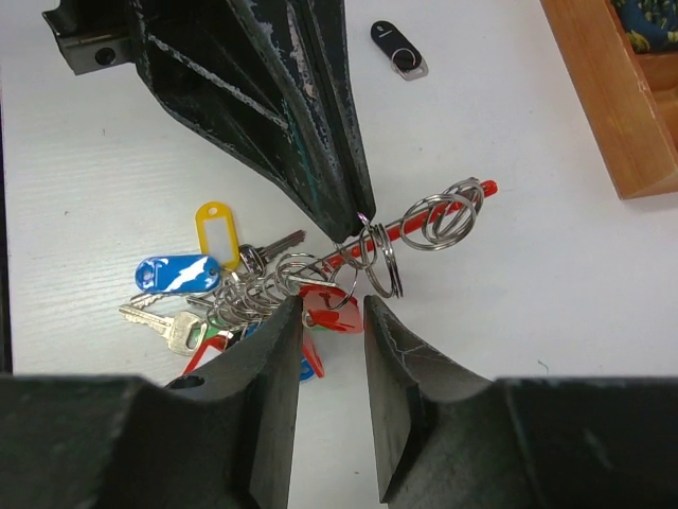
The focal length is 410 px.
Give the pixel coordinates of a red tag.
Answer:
[337, 308]

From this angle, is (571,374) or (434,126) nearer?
(571,374)

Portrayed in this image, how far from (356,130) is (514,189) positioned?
0.222 metres

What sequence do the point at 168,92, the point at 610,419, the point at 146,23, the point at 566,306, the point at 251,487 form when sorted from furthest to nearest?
the point at 566,306, the point at 168,92, the point at 146,23, the point at 251,487, the point at 610,419

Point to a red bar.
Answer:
[414, 224]

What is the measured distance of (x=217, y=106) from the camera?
0.133 metres

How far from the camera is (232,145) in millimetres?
130

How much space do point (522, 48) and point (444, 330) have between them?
0.243 metres

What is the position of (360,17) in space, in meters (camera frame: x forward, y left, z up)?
(0.319, -0.017, 0.185)

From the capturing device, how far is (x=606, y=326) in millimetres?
280

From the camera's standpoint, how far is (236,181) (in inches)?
10.59

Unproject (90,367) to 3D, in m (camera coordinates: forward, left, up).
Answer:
(0.228, 0.138, -0.062)

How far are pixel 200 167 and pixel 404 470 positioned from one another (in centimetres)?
24.3

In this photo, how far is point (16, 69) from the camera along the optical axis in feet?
0.878

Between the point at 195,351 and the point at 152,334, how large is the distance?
2.8cm

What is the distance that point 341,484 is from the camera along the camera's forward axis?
231mm

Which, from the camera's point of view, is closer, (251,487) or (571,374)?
(251,487)

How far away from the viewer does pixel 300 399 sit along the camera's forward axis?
9.42 inches

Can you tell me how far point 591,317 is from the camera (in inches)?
11.01
